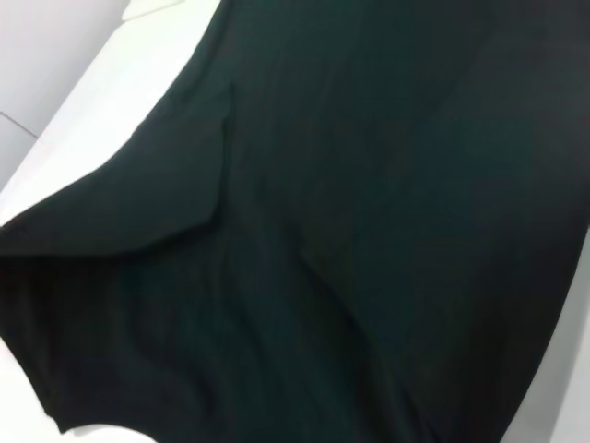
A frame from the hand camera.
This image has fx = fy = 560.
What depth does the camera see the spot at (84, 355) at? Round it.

43 cm.

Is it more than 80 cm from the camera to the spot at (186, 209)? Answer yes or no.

no

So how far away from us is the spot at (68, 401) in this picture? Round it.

I'd say 41 cm.

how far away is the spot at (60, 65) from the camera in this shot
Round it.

89 cm from the camera.

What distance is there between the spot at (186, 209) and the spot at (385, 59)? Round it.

Somewhere around 19 cm.

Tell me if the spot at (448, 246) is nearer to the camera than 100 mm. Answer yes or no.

no

